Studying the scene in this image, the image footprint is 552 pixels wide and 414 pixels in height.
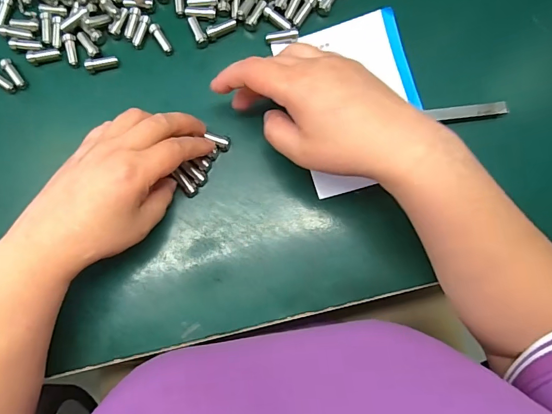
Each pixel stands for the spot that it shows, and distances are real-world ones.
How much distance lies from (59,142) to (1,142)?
0.05 m

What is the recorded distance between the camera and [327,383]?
0.778ft

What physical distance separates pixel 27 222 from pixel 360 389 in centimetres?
22.3

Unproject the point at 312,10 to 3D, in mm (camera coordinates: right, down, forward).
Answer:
(30, -168, 350)

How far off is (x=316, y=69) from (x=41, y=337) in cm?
24.3

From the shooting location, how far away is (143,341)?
0.30m

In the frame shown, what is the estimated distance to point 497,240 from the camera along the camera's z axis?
26.3cm

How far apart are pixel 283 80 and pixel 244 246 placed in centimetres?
13.0

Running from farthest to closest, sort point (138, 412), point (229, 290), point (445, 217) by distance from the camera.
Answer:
1. point (229, 290)
2. point (445, 217)
3. point (138, 412)

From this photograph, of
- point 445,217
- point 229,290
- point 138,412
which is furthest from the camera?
point 229,290

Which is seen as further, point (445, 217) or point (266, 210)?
point (266, 210)

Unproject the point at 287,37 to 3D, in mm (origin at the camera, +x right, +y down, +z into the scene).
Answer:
(9, -142, 341)

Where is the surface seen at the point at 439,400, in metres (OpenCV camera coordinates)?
(0.086, 0.103, 0.221)

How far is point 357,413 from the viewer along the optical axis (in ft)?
0.71

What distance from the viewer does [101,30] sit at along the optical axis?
1.090 feet

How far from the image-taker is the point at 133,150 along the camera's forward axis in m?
0.26

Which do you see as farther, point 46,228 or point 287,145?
point 287,145

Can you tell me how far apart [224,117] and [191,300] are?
6.07 inches

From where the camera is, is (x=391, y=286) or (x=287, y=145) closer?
(x=287, y=145)

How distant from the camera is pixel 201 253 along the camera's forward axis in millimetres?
313

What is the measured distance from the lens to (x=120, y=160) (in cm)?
25.2

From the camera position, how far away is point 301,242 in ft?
1.05

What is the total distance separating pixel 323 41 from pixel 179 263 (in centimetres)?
22.3
